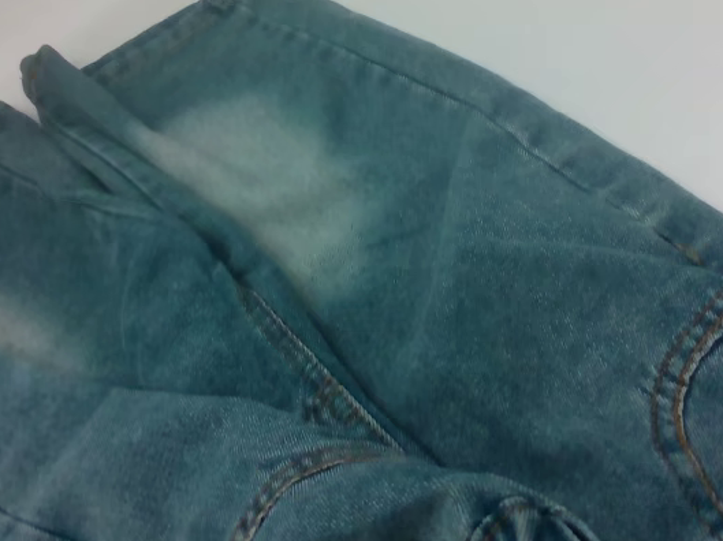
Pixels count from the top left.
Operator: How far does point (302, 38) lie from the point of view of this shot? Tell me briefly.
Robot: The z-distance from the camera to point (302, 38) is 18 in.
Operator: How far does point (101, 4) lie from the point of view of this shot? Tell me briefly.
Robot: The z-distance from the camera to point (101, 4) is 23 in.
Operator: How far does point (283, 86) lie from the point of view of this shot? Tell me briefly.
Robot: The z-distance from the camera to point (283, 86) is 17 in.
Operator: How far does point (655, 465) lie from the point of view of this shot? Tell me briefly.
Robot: The z-distance from the camera to point (655, 465) is 11 in.
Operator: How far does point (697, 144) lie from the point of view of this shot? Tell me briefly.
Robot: The z-distance from the camera to point (697, 144) is 14 in.
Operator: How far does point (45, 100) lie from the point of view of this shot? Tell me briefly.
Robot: The z-distance from the camera to point (45, 100) is 19 in.
